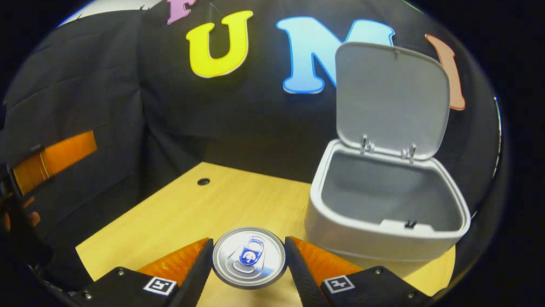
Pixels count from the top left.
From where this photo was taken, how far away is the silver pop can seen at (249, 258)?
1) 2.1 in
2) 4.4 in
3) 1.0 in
2) 4.4 in
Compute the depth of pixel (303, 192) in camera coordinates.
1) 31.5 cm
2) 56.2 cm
2) 56.2 cm
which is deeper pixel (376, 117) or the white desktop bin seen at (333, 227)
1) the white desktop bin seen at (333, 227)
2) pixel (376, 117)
2) pixel (376, 117)
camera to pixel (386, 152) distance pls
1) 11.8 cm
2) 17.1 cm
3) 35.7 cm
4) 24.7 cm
4) 24.7 cm
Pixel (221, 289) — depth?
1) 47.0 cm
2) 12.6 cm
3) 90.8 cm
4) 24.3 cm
4) 24.3 cm
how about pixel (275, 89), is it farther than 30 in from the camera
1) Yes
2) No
2) No
